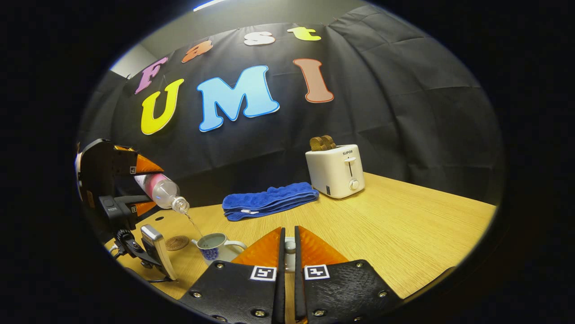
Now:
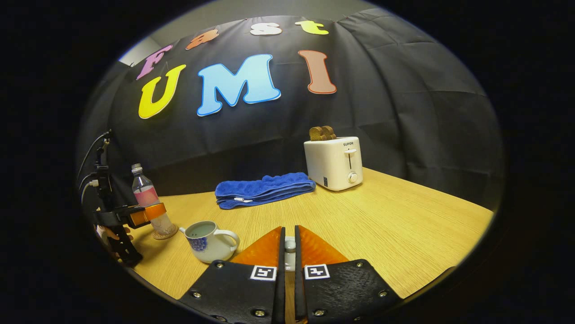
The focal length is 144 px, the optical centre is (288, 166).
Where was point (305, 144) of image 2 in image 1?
[307, 154]
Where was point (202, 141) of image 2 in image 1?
[206, 155]
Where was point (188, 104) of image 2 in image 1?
[190, 120]
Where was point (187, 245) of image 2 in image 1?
[199, 255]
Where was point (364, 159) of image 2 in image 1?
[364, 165]
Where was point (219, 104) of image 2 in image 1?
[220, 119]
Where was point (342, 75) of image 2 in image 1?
[337, 81]
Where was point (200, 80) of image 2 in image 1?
[199, 95]
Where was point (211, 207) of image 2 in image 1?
[220, 220]
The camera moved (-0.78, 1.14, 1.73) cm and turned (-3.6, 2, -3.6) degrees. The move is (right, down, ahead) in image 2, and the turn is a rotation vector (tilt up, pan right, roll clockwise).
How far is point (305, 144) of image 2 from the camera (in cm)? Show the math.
Match in image 1: (307, 154)
Lens distortion: small
Corrected for the turn = (307, 154) rotated by (3.6, -2, 3.6) degrees = (303, 146)
Shift in x = 303 − 305 = -2 px, too small to triangulate
Estimated depth ≈ 58.0 cm
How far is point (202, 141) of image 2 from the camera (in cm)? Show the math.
Match in image 1: (206, 155)
Lens distortion: too large to triangulate
Estimated depth ≈ 55.6 cm
